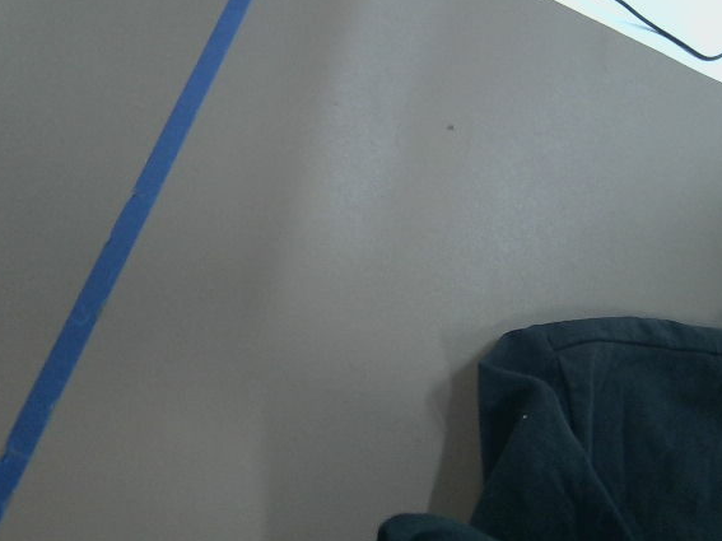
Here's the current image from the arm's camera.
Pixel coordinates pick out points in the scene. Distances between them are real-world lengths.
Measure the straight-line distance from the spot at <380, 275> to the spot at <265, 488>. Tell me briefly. About 100 mm.
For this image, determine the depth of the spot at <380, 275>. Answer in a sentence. Its depth is about 264 mm.
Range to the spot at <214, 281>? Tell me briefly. Looks like 242 mm.
